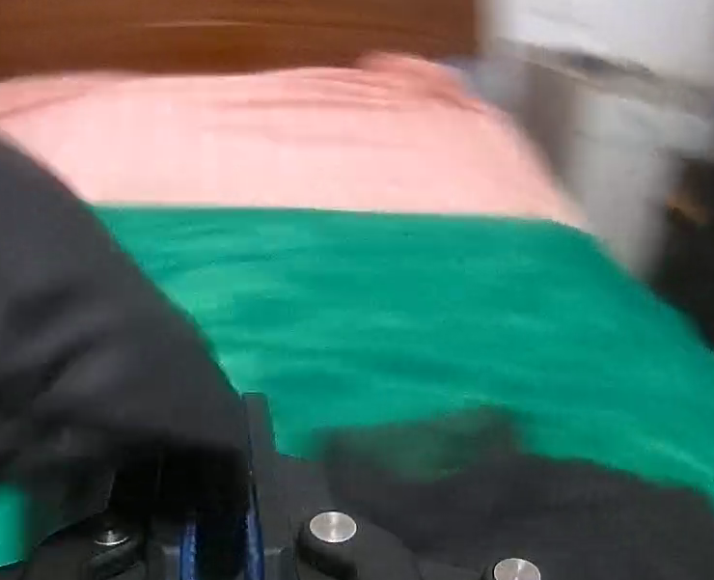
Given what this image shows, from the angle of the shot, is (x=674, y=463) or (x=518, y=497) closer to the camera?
(x=518, y=497)

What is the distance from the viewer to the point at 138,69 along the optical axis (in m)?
1.59

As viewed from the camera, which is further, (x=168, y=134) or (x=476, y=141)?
(x=476, y=141)

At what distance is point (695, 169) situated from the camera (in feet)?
6.07

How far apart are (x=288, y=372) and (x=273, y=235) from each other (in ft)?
1.20

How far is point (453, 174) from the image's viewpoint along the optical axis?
4.686 ft

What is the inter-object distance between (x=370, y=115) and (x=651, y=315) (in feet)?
3.14

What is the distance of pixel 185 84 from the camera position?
1464mm

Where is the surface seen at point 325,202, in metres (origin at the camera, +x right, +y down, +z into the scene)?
(-0.061, -0.175, 1.192)

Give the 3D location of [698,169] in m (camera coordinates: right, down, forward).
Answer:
(1.236, -0.390, 1.842)

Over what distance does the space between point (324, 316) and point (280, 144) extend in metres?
0.72

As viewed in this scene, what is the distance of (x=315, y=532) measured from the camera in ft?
0.27

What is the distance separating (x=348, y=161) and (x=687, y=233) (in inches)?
48.62

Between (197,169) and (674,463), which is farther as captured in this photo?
(197,169)

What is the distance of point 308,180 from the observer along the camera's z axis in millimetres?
1262

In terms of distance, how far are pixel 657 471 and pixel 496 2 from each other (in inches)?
66.43

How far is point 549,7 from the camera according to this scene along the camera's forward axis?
1.96 m

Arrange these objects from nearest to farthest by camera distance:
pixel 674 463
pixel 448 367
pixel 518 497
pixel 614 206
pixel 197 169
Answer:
pixel 518 497 → pixel 674 463 → pixel 448 367 → pixel 197 169 → pixel 614 206

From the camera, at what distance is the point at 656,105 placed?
1.70 m

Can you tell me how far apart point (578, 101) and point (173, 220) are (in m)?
1.35

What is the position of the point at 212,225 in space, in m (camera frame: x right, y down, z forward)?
(-0.235, -0.106, 0.956)

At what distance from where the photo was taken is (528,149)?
1.61 m

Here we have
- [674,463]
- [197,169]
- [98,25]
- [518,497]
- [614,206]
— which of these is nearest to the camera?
[518,497]
